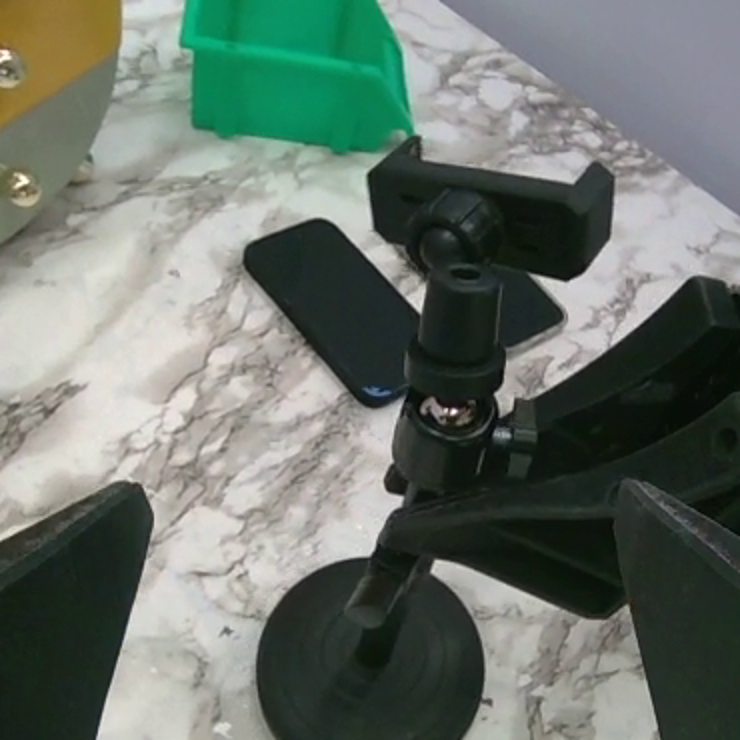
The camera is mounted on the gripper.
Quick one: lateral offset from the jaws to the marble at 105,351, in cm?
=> 18.0 to the left
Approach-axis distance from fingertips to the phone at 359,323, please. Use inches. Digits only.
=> 11.4
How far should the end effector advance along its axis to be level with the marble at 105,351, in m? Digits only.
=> 0.244
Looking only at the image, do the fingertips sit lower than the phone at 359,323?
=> yes
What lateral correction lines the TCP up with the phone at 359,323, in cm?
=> 3.1 to the left
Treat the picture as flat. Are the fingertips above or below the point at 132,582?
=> above
